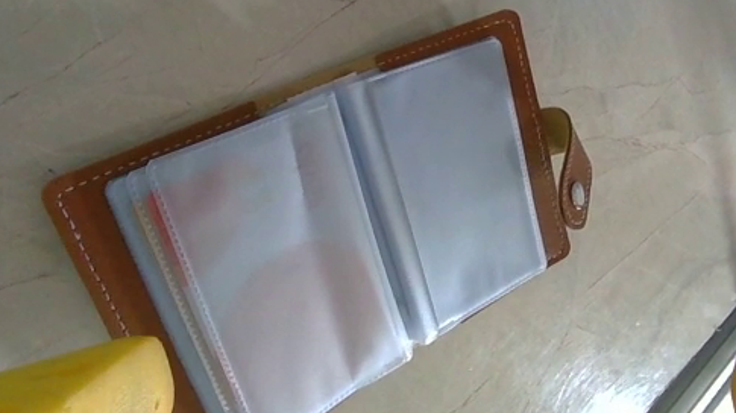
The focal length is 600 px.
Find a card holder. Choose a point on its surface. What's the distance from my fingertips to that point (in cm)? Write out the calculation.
Where the fingertips would meet: pixel (450, 368), depth ≈ 9.3 cm
Card holder: pixel (105, 236), depth ≈ 14.7 cm
Ahead = object depth − fingertip depth = 14.7 − 9.3 = 5.4 cm
Right of the fingertips ≈ -8.5 cm
Down from the fingertips ≈ -1.2 cm
Total distance = √(ahead² + right² + down²) = √(5.4² + (-8.5)² + (-1.2)²) = 10.1 cm
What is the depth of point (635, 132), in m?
0.296
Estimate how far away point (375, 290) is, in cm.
19.5
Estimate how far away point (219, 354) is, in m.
0.164
